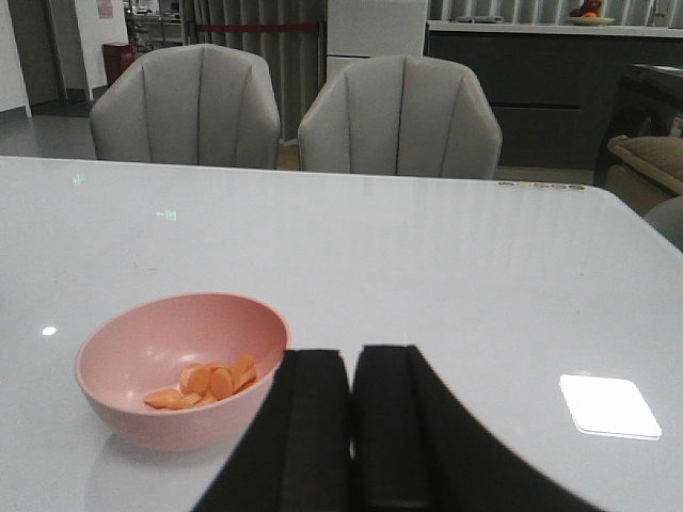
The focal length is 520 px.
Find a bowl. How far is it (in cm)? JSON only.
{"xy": [136, 356], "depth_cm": 38.6}
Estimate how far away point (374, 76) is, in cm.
130.8
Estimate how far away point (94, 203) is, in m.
0.750
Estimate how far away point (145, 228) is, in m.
0.670
